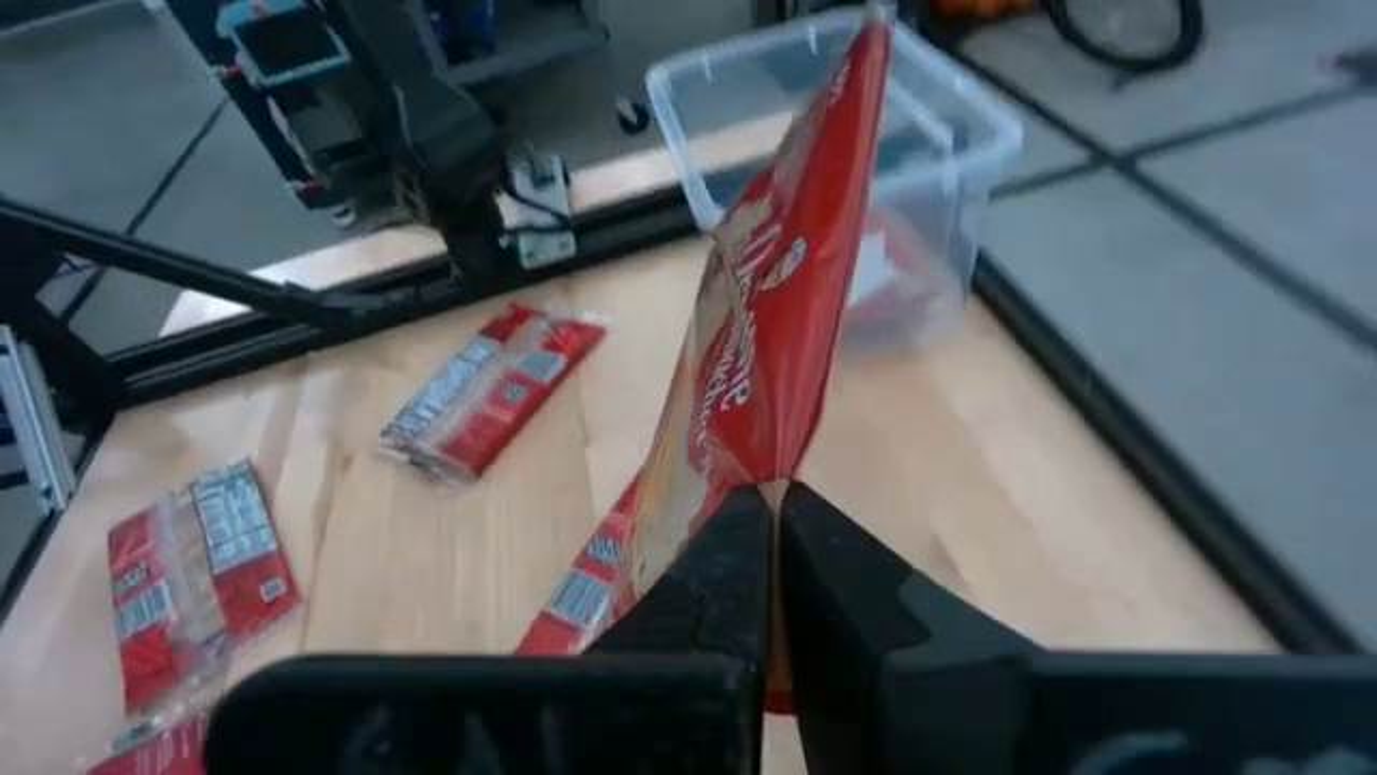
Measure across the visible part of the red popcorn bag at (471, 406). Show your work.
Physical size ≈ 15.7 cm
Endpoints: (420, 465), (551, 317)
Size in the image = √((551 - 420)² + (465 - 317)²) = 198 px
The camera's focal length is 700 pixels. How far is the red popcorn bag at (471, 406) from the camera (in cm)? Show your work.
Distance from the camera = focal length · physical size / size in the image = 700 · 15.7 / 198 = 55.5 cm
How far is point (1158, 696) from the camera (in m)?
0.035
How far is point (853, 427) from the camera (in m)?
0.445
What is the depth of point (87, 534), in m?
0.516
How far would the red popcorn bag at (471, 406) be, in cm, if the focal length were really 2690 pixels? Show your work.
Distance from the camera = focal length · physical size / size in the image = 2690 · 15.7 / 198 = 213.3 cm
